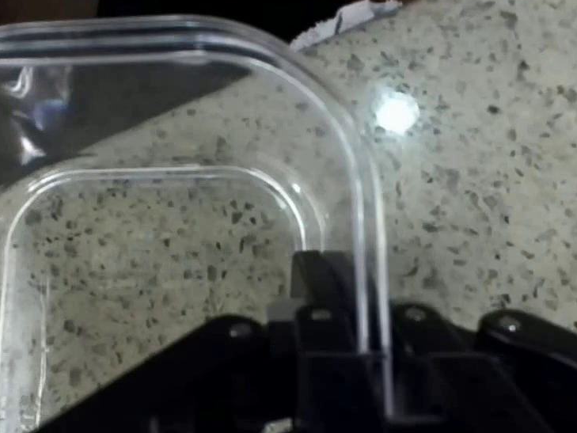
In camera coordinates, the speckled table at 549,189 has a depth of 19.8 centimetres.
Of the two, pixel 89,169 and pixel 317,372, the farther is pixel 89,169.
The camera is separated from pixel 291,153 by 19.8 centimetres.
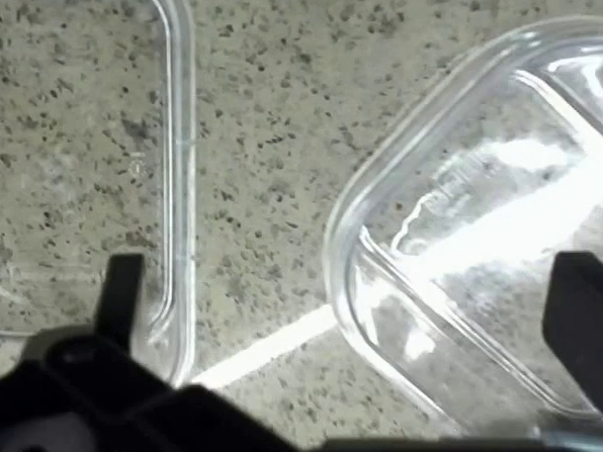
In camera coordinates, pixel 108,338 has a depth of 12.1 centimetres.
Of the two, pixel 86,411 and pixel 342,59, the farther is pixel 342,59.
The camera is separated from pixel 448,105 by 30.6 centimetres.
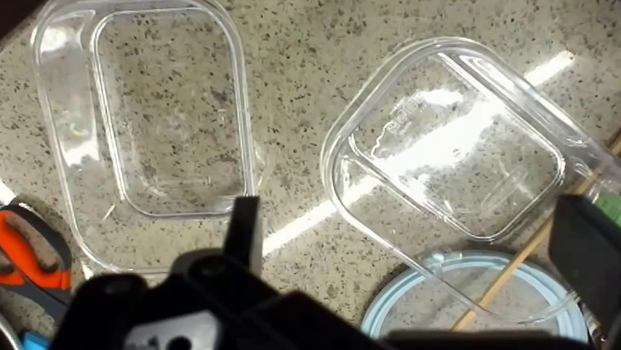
In camera coordinates, pixel 575,48 has a depth of 36.9 centimetres.
Of the two, pixel 399,268 and pixel 321,39, the farther is pixel 399,268.
The camera is separated from pixel 558,244 by 15.9 centimetres.
